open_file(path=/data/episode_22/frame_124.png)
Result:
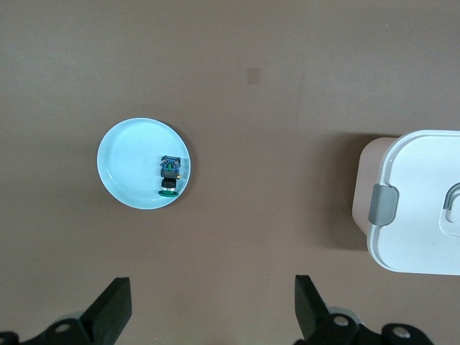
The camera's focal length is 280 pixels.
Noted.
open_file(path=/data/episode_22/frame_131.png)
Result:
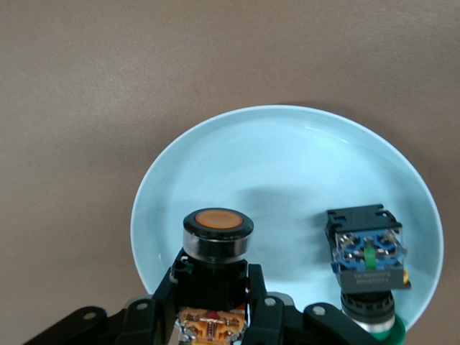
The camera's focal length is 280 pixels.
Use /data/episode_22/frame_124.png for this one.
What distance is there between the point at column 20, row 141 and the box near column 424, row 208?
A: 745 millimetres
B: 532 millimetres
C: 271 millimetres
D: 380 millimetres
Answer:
A: 745 millimetres
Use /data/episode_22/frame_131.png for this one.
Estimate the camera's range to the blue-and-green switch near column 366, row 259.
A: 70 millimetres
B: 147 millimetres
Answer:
B: 147 millimetres
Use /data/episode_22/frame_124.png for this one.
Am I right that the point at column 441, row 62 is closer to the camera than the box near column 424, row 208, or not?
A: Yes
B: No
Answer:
B: No
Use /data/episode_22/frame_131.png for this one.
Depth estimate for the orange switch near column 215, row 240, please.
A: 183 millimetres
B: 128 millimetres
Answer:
B: 128 millimetres
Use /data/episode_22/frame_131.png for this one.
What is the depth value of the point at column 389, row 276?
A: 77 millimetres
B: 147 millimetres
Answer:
B: 147 millimetres
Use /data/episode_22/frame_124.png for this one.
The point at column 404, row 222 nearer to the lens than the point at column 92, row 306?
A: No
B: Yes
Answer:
A: No
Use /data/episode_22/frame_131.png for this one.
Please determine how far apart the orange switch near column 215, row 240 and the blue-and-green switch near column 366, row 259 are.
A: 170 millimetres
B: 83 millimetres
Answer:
B: 83 millimetres
